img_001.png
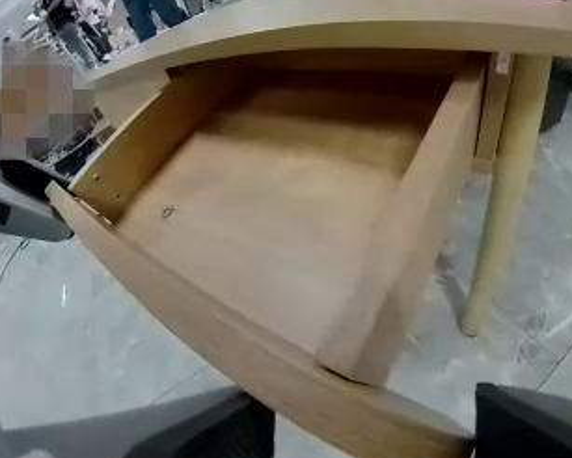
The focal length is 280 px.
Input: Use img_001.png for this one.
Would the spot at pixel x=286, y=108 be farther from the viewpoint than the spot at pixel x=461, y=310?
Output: no
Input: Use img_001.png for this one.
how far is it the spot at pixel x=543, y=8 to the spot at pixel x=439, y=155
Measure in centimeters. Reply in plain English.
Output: The Euclidean distance from the spot at pixel x=543, y=8 to the spot at pixel x=439, y=155 measures 16.4 cm.
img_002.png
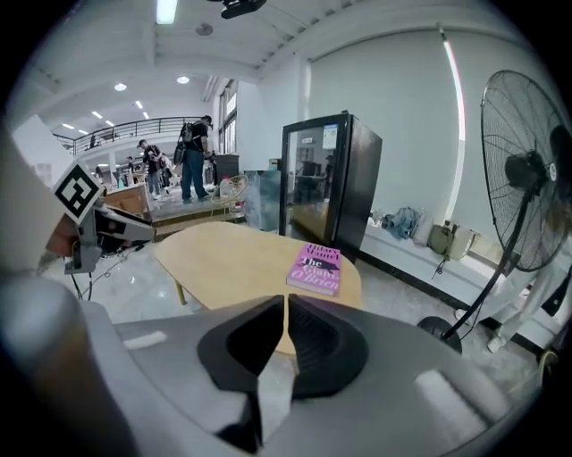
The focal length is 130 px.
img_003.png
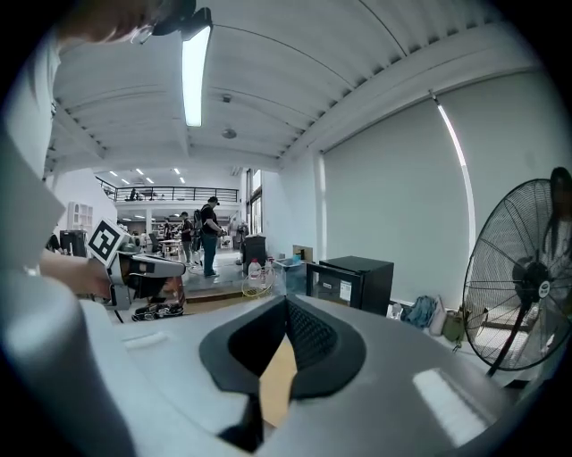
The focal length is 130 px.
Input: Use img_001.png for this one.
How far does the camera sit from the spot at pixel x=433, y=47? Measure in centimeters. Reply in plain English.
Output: The spot at pixel x=433, y=47 appears at a camera distance of 12.2 cm.
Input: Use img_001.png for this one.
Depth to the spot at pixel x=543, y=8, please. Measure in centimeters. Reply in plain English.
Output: The spot at pixel x=543, y=8 sits 11.8 cm from the camera.
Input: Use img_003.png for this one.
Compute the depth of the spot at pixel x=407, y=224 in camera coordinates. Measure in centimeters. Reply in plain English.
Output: The spot at pixel x=407, y=224 sits 105.7 cm from the camera.
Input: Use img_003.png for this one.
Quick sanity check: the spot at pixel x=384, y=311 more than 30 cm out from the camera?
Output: yes
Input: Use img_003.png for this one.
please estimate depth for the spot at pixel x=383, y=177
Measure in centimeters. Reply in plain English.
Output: The camera sees the spot at pixel x=383, y=177 at a depth of 124.1 cm.
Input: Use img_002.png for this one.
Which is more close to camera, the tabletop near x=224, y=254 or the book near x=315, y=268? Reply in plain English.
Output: Looking at the tabletop near x=224, y=254 and the book near x=315, y=268, the camera sits closer to the book.
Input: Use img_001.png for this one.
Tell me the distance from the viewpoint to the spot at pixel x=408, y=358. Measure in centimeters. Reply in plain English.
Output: The z-distance from the camera to the spot at pixel x=408, y=358 is 41.1 cm.
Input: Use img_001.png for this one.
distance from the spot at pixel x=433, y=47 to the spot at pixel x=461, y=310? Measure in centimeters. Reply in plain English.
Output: As the crow flies, the spot at pixel x=433, y=47 to the spot at pixel x=461, y=310 is 45.5 cm.
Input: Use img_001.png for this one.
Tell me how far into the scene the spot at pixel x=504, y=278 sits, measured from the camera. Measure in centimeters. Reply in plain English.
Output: The spot at pixel x=504, y=278 sits 42.2 cm from the camera.
